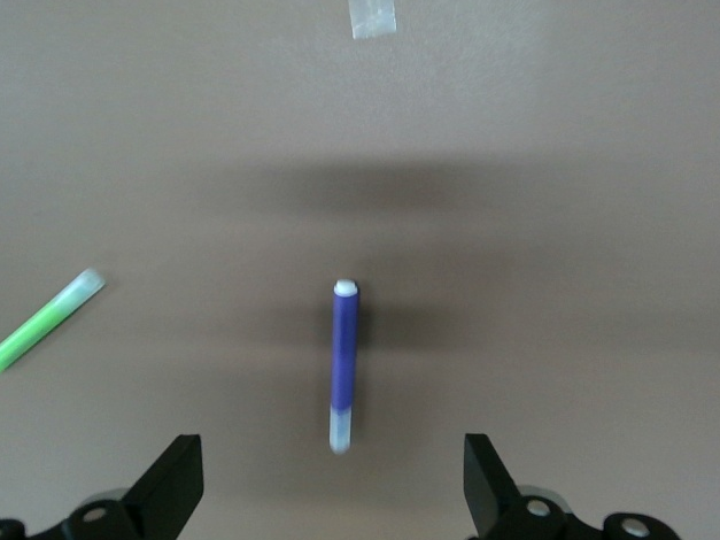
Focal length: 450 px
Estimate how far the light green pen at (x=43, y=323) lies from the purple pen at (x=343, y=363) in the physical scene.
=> 217 millimeters
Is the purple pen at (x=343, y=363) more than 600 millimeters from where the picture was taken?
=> no
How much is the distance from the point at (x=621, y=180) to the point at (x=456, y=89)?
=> 109 millimeters
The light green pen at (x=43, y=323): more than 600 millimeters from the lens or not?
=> no
